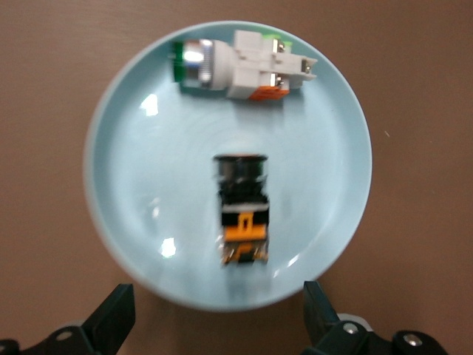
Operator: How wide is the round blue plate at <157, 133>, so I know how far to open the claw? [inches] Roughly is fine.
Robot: It's about 7 inches across.
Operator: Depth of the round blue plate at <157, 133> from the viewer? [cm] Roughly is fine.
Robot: The camera is 19 centimetres from the round blue plate at <157, 133>.
